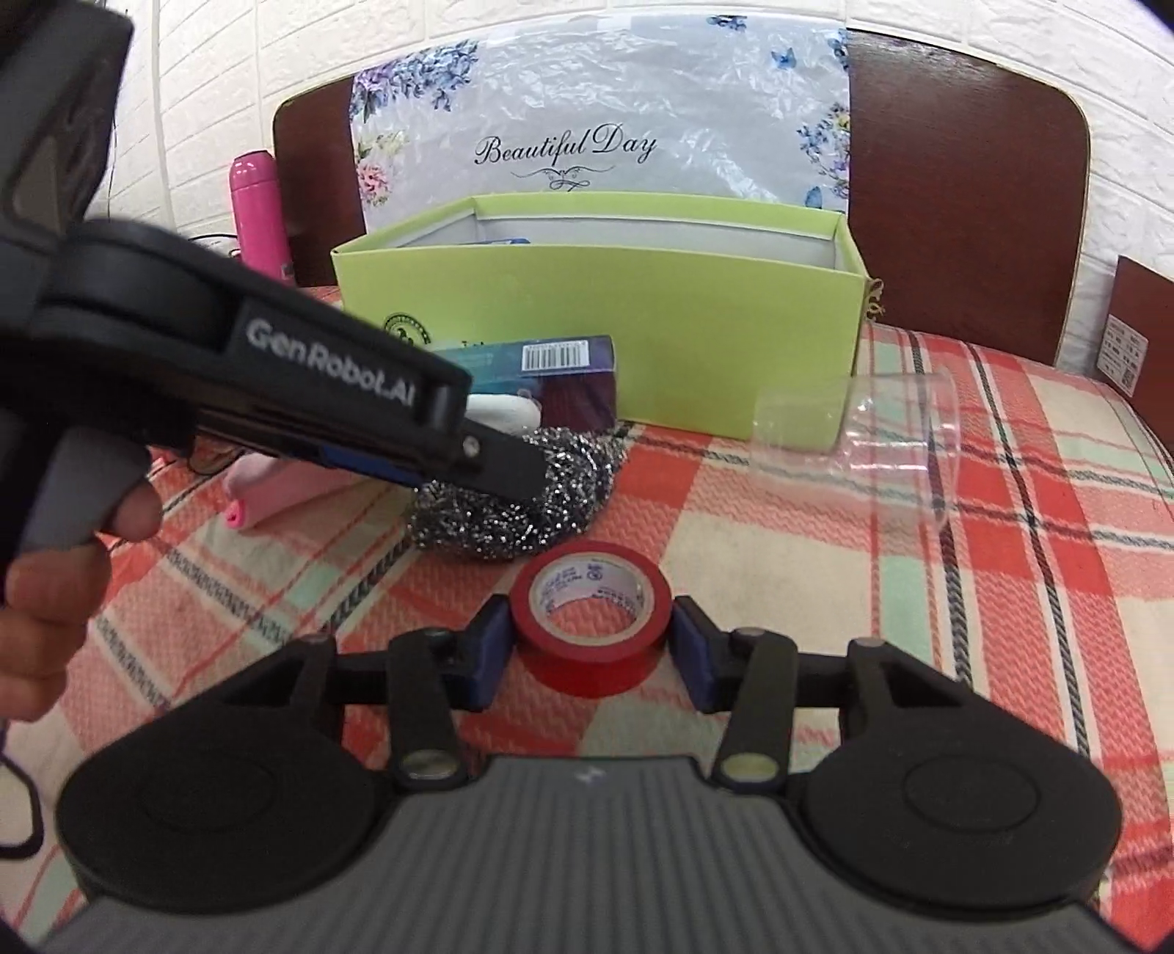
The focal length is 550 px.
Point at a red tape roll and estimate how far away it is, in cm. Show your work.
Position in the image: (593, 667)
Opposite edges: (513, 619), (669, 619)
Apparent size = 669 − 513 = 156 px
True size ≈ 3.8 cm
Depth = focal length × true size ÷ apparent size = 550 × 3.8 ÷ 156 = 13.4 cm
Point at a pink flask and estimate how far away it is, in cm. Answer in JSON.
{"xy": [254, 190], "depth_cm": 47.8}
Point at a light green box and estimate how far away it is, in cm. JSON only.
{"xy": [719, 299], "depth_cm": 21.1}
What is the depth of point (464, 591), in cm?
17.9
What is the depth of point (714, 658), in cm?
10.1
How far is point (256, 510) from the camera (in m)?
0.203
